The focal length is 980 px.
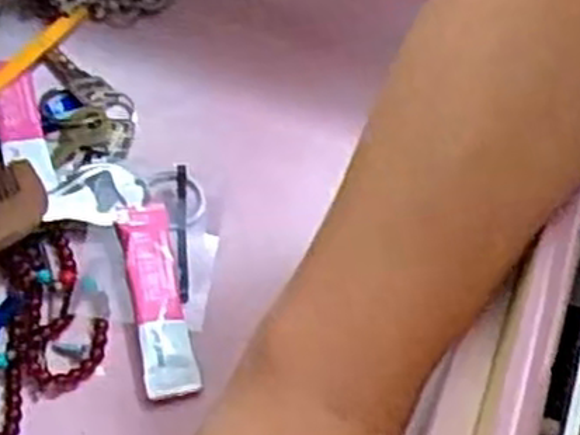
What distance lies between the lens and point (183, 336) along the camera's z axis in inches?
15.25

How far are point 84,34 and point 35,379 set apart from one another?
6.86 inches

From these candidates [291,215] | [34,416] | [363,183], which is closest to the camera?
[363,183]

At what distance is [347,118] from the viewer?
451mm

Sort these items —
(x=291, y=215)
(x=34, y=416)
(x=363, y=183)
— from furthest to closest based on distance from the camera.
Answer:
(x=291, y=215) > (x=34, y=416) > (x=363, y=183)

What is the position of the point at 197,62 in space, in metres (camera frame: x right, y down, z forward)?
(-0.044, -0.074, 0.468)

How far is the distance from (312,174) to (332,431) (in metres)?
0.167

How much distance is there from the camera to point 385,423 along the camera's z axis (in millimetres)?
294

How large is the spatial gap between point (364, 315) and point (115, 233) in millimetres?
149

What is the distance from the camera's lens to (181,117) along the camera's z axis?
0.450 metres

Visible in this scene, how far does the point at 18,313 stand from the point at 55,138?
0.089m

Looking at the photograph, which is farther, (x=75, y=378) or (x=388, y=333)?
(x=75, y=378)

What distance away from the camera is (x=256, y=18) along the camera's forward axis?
46.9cm

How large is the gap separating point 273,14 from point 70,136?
0.111m

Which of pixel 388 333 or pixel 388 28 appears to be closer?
pixel 388 333

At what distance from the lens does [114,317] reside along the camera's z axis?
393 millimetres

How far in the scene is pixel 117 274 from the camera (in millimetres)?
400

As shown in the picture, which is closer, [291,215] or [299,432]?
[299,432]

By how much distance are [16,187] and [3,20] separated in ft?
0.342

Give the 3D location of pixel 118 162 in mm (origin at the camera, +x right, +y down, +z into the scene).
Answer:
(-75, -24, 433)

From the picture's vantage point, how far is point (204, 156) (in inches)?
17.33

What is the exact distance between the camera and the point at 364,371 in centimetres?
29.5

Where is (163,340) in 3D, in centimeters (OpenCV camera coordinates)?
(-4.9, 4.8, 38.4)
